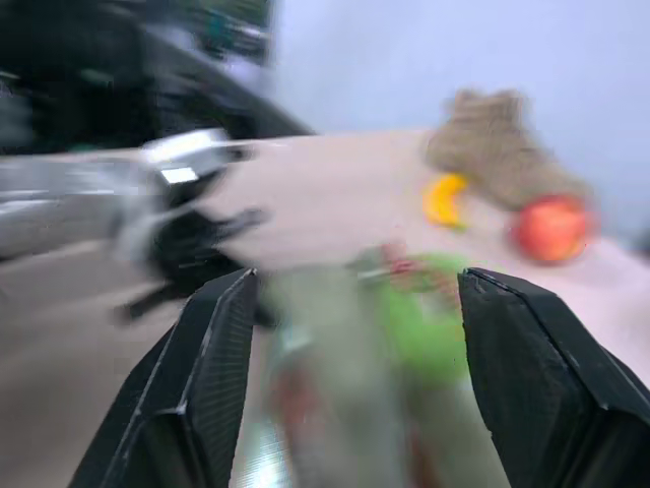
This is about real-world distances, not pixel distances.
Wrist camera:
Euclidean distance pixel 493,164 to pixel 469,244 = 16 cm
pixel 493,164/pixel 218,237 closer to camera = pixel 218,237
pixel 536,231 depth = 47 cm
pixel 437,211 depth from viewpoint = 53 cm
pixel 469,244 camera depth = 51 cm
pixel 543,163 camera distance = 58 cm
pixel 169,297 depth estimate = 30 cm
